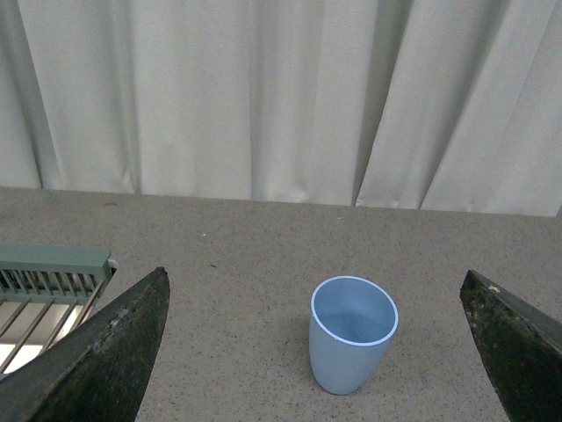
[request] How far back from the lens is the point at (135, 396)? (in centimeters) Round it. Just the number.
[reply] 8
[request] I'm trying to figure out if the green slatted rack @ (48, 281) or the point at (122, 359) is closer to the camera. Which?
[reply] point at (122, 359)
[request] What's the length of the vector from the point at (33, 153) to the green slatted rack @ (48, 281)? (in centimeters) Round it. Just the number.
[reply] 29
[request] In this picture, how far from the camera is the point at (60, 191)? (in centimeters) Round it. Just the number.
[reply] 65
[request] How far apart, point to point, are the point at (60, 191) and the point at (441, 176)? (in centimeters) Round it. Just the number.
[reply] 70
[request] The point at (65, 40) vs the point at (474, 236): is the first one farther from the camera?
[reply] No
